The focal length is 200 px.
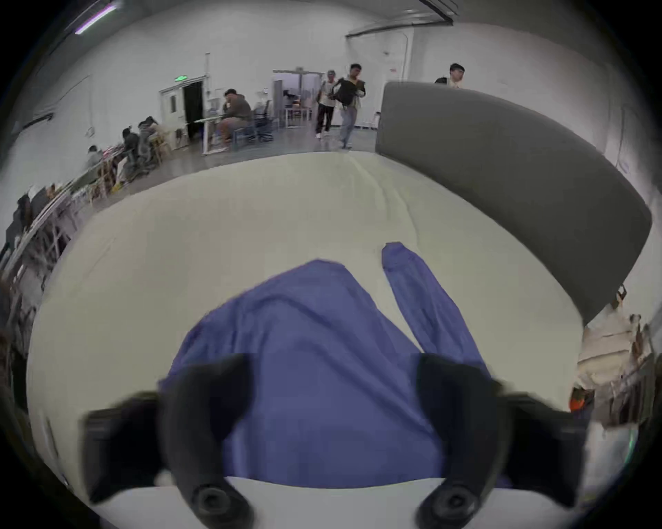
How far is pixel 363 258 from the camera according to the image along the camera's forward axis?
1.296 feet

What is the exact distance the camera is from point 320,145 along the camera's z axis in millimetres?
3492

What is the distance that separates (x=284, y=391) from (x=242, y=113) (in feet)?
13.325

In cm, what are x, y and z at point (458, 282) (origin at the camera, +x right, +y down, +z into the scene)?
(27.1, 3.8, 36.3)

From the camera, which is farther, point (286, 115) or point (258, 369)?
point (286, 115)

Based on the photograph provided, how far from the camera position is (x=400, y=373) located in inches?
9.04

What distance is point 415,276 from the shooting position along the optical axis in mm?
359

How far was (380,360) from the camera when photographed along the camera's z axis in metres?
0.244

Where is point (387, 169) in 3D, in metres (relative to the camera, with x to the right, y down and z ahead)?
(0.272, -0.463, 0.858)

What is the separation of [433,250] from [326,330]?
0.328 meters

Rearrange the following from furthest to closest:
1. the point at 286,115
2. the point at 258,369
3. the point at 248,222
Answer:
the point at 286,115 > the point at 248,222 > the point at 258,369

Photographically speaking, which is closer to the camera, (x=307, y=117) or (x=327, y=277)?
(x=327, y=277)

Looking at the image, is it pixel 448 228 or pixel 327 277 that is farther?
pixel 448 228

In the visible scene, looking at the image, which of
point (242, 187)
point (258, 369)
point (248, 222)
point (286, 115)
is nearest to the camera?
point (258, 369)

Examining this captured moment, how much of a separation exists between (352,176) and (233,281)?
2.056ft

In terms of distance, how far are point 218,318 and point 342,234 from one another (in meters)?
0.310

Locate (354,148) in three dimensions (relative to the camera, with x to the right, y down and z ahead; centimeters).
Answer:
(47.0, -237.1, 351.3)

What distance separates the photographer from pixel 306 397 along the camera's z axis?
20.3cm

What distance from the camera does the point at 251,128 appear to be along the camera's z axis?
10.026 ft

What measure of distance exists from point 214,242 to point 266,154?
317.1 cm

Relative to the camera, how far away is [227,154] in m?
2.915

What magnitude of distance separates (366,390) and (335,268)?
0.215 m

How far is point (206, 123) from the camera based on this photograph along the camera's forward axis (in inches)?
99.16
